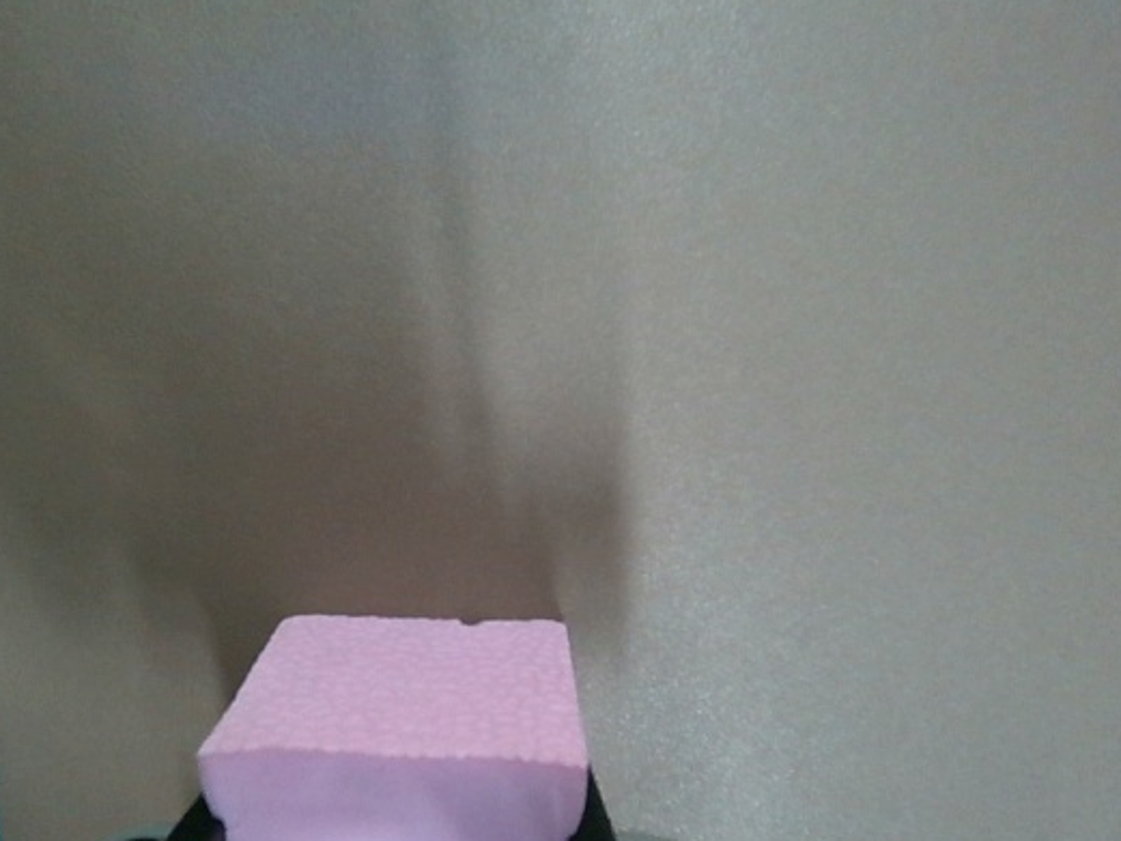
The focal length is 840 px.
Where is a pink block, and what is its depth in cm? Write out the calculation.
Location: (392, 768)
Edges: (216, 811), (579, 811)
Size in the image = 579 − 216 = 363 px
Real size ≈ 5.3 cm
Distance from the camera = focal length × real size ÷ size in the image = 840 × 5.3 ÷ 363 = 12.3 cm
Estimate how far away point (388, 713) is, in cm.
13.3
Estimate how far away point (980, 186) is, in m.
0.159
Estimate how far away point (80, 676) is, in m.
0.184
